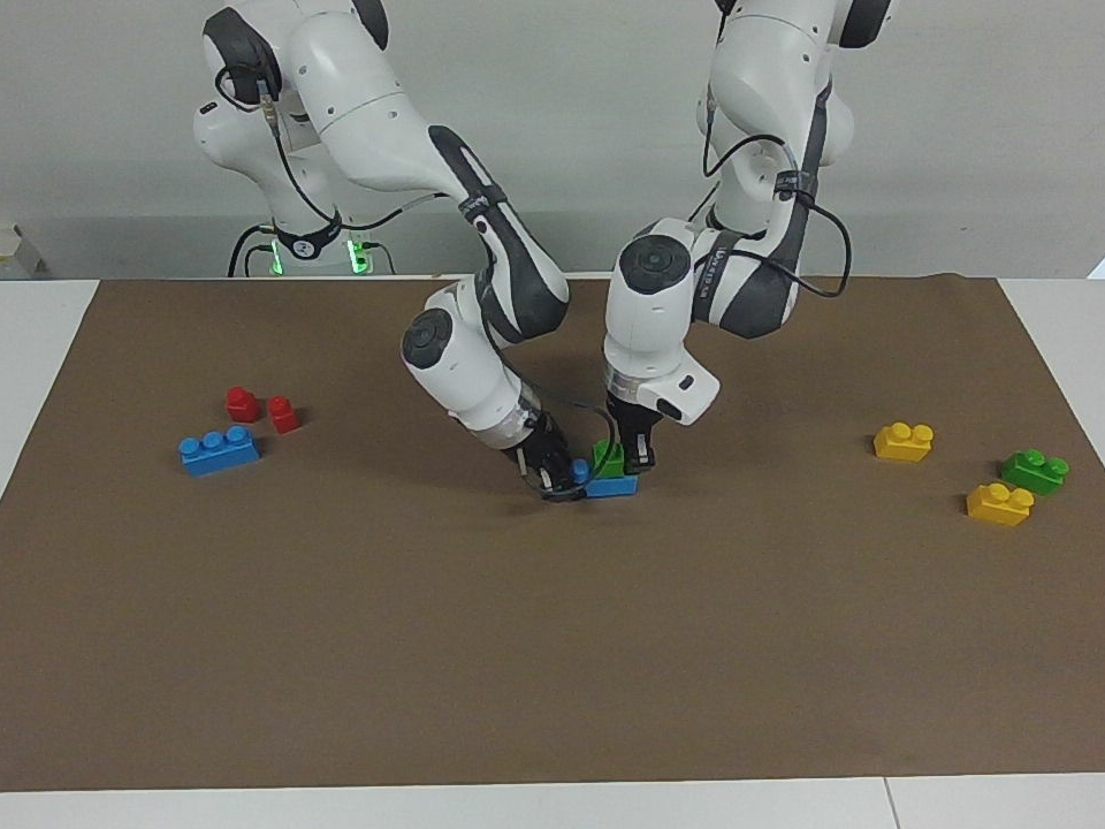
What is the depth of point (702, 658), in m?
0.87
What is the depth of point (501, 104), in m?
1.65
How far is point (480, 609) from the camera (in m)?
0.90
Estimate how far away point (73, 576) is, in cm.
90.9
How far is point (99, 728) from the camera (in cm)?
80.8
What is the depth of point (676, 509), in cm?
98.5
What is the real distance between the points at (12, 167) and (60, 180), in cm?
10.3
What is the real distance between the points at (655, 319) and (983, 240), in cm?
186.9
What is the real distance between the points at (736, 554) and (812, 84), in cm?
57.1
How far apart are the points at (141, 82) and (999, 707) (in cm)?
192.8
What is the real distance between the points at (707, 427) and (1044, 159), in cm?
149.0
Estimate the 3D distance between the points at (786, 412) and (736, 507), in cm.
18.7
